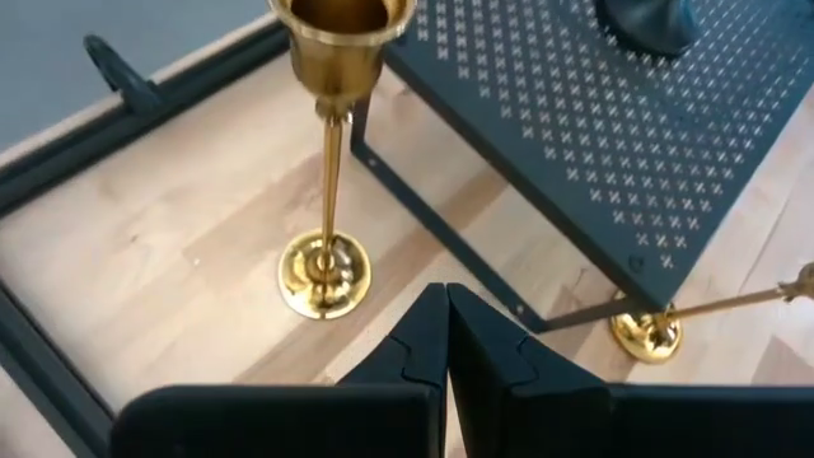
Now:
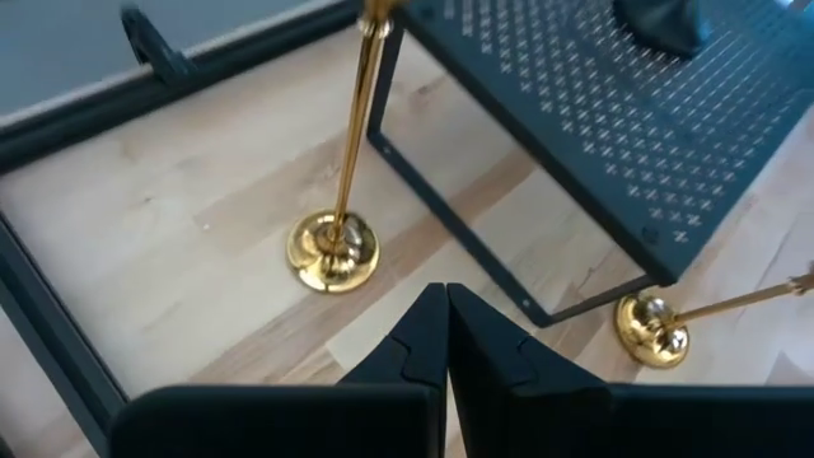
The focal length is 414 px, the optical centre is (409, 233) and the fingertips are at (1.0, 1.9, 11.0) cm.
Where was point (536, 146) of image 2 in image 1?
[518, 177]
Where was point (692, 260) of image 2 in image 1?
[678, 286]
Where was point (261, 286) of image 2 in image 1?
[256, 317]
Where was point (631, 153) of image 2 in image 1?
[616, 175]
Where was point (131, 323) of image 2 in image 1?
[132, 365]
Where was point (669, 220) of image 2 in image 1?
[656, 245]
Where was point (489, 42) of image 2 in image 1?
[466, 65]
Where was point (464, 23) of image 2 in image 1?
[439, 44]
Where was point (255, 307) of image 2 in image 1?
[252, 338]
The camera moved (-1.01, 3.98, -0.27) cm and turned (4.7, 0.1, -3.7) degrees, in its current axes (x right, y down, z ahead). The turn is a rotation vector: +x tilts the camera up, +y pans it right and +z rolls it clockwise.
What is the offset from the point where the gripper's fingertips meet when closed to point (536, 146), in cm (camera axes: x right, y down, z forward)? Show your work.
Match in image 1: (518, 177)
Lens distortion: small
With the camera's turn undone = (518, 177) rotated by (-4.7, -0.1, 3.7) degrees = (519, 218)
Parallax in y = 218 - 146 = 72 px
Pixels from centre = 218 - 233 = -15 px
Depth = (focal length * move down - pixels from centre * move ahead) / parallax = (414 * 3.98 - (-15) * (-0.27)) / 72 = (1647.72 - 4.05) / 72 = 1643.67 / 72 = 22.8 cm
Right of the camera = (x - centre x) * depth / focal length = (536 - 409) * 22.8 / 414 = 7.0 cm
Down from the camera = (y - centre y) * depth / focal length = (146 - 233) * 22.8 / 414 = -4.8 cm
Offset = (right, down, depth) - fingertips = (7.0, -4.8, 22.8) - (1.0, 1.9, 11.0) = (6.0, -6.7, 11.8) cm
If I closed now, would that point be between the fingertips? no
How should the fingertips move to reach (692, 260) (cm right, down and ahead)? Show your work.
Match in image 1: (678, 286)
Lens distortion: small
With the camera's turn undone = (678, 286) rotated by (-4.7, -0.1, 3.7) degrees = (676, 338)
Parallax in y = 338 - 260 = 78 px
Pixels from centre = 338 - 233 = 105 px
Depth = (focal length * move down - pixels from centre * move ahead) / parallax = (414 * 3.98 - 105 * (-0.27)) / 78 = (1647.72 - (-28.35)) / 78 = 1676.07 / 78 = 21.5 cm
Right of the camera ≈ 14.9 cm
Down from the camera ≈ 1.4 cm
Offset = (right, down, depth) - fingertips = (14.9, 1.4, 21.5) - (1.0, 1.9, 11.0) = (13.9, -0.5, 10.5) cm
If I closed now, would that point be between the fingertips? no
